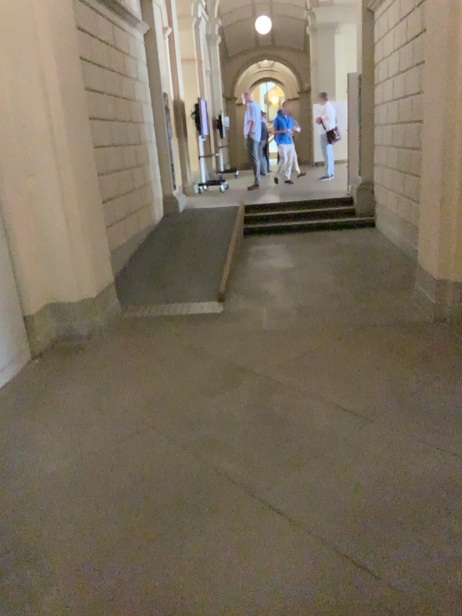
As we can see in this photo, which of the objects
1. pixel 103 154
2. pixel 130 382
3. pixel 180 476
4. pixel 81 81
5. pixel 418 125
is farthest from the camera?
pixel 103 154

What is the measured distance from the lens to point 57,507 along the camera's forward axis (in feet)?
7.29

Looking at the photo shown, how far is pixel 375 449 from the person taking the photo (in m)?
2.45

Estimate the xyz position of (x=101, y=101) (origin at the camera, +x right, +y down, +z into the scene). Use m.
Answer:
(-1.16, -1.81, 4.67)

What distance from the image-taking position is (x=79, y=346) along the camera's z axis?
400 centimetres

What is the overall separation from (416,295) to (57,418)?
3038 millimetres

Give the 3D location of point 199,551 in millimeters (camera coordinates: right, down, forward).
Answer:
(-113, 932, 1928)

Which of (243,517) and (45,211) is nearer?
(243,517)

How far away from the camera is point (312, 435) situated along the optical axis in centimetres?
261

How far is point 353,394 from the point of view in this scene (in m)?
2.98

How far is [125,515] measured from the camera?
7.05 ft

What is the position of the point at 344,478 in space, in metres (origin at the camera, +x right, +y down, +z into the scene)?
(0.50, 0.78, 2.26)

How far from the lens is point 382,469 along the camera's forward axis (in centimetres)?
231

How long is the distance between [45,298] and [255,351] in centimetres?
167

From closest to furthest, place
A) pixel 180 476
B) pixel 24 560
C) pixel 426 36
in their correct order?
pixel 24 560, pixel 180 476, pixel 426 36

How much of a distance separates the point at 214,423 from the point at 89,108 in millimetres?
2899

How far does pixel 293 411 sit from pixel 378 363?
819 mm

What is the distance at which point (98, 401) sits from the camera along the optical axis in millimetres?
3125

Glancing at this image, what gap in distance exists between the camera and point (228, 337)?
4004mm

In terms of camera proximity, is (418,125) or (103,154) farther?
(103,154)

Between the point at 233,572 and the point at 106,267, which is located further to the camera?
the point at 106,267

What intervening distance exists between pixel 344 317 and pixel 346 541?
8.02 feet

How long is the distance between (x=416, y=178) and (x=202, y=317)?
2.30 metres
